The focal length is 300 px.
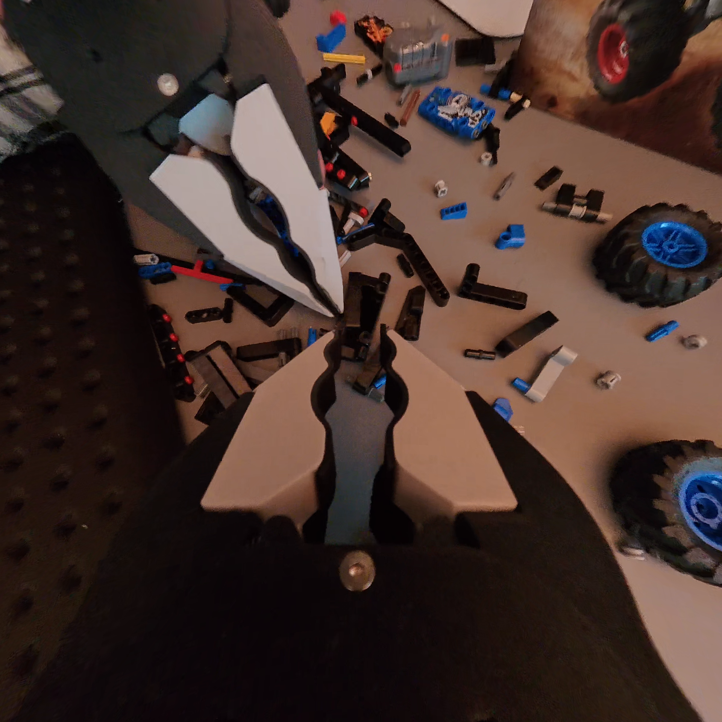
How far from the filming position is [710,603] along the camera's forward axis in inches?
5.07

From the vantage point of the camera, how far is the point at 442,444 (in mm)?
77

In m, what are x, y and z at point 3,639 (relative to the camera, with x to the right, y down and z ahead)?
(-0.152, 0.118, 0.129)

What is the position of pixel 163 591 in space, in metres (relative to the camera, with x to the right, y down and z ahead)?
(-0.032, 0.038, 0.050)

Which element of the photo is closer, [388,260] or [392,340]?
[392,340]

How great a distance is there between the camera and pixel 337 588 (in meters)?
0.047

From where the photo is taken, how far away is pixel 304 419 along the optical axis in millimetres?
83

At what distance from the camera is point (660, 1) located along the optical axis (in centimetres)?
16.3

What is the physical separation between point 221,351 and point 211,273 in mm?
75

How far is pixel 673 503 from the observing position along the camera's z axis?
121 mm

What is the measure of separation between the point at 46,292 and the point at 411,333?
22.4cm

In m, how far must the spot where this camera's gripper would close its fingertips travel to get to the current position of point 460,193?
0.140

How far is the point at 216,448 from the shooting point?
2.94 inches

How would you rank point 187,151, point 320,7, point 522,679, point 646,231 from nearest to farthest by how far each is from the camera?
point 522,679, point 187,151, point 646,231, point 320,7

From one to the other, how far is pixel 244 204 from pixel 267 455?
127 millimetres

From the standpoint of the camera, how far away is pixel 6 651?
127 mm

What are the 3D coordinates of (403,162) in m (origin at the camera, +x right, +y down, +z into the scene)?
(0.032, -0.150, 0.229)

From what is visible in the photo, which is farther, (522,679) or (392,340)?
(392,340)

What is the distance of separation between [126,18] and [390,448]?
0.537ft

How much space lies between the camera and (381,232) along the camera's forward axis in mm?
200

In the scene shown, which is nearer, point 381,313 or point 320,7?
point 381,313

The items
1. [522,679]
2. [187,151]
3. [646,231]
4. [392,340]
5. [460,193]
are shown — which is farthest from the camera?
[460,193]

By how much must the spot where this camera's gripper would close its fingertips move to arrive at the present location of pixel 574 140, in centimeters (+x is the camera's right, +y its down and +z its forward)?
(15.6, -14.7, 7.0)

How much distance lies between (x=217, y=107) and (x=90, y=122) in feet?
0.159

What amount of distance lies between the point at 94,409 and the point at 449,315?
0.202 meters

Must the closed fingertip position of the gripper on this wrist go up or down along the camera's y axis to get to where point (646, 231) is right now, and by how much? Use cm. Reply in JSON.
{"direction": "up", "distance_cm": 5.6}

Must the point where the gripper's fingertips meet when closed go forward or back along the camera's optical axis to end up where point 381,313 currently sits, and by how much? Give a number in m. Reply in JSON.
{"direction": "forward", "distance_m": 0.036}
